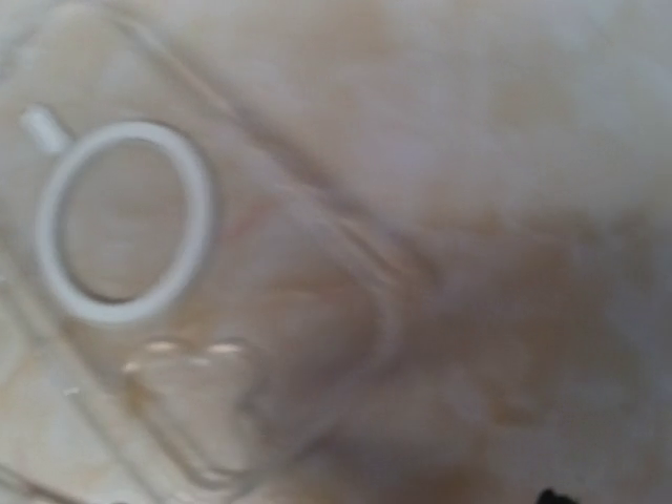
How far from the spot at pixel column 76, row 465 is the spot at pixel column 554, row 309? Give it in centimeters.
13.1 centimetres
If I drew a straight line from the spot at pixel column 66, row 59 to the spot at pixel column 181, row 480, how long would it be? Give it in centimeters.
12.7 centimetres
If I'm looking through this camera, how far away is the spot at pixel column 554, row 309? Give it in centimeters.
11.1 centimetres
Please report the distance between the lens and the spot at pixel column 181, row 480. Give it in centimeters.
12.7 centimetres
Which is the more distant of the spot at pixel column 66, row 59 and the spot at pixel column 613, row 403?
the spot at pixel column 66, row 59
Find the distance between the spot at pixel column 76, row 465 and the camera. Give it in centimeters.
13.5 centimetres
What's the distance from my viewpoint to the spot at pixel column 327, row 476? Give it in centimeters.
11.9 centimetres
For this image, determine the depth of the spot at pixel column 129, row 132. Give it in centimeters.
14.0 centimetres
